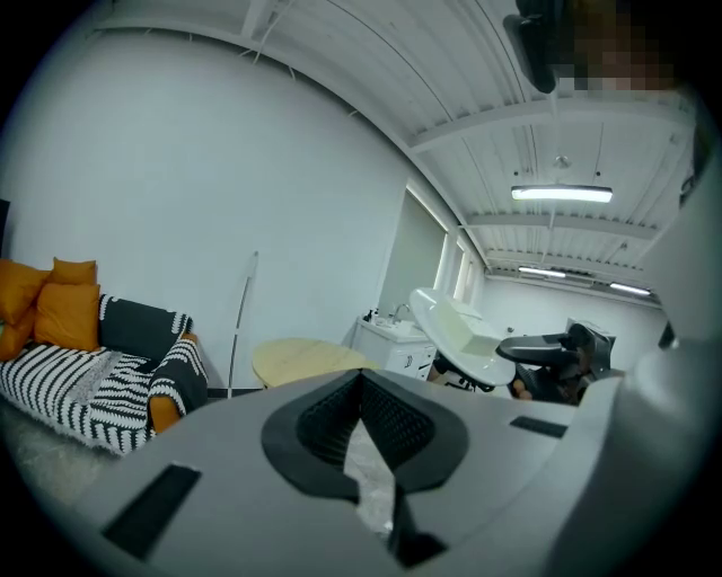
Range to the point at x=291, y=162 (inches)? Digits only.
41
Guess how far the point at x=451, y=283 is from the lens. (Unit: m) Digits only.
3.41
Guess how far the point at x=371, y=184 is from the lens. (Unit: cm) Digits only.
153
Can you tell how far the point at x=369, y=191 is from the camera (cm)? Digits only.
153
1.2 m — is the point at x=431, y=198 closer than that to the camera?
No.
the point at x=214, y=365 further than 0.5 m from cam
Yes.
